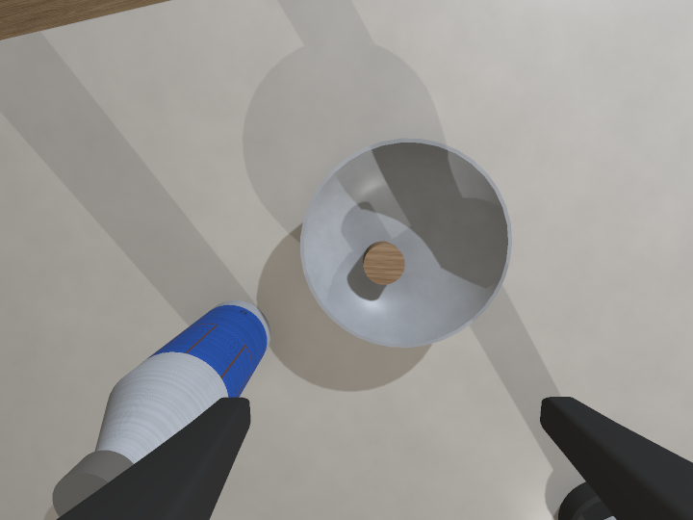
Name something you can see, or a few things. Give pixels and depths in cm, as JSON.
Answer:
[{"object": "bottle", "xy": [169, 394], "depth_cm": 18.4}, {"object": "bowl", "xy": [424, 224], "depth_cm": 30.2}, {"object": "cylinder", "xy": [383, 263], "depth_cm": 28.7}]

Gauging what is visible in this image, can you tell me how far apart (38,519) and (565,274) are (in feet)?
2.007

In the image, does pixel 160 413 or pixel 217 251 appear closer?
pixel 160 413

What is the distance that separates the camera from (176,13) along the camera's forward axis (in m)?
0.280

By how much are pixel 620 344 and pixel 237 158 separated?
1.311ft

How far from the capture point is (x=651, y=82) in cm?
28.2

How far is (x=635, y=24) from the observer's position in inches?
10.80

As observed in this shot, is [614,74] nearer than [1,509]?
Yes

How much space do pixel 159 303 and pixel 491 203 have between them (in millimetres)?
315

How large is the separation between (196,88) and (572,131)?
326 millimetres

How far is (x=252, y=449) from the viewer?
13.81 inches

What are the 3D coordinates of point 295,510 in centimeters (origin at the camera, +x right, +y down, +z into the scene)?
(-5.5, 27.1, 36.3)

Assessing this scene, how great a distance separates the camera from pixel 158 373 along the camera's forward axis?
0.191 m

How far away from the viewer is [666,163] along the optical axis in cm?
29.2

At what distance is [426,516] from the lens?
1.182 ft

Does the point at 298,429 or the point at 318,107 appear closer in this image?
the point at 318,107

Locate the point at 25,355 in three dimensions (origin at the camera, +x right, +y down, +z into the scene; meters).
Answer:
(-0.323, 0.096, 0.338)

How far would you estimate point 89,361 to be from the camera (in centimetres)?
33.7
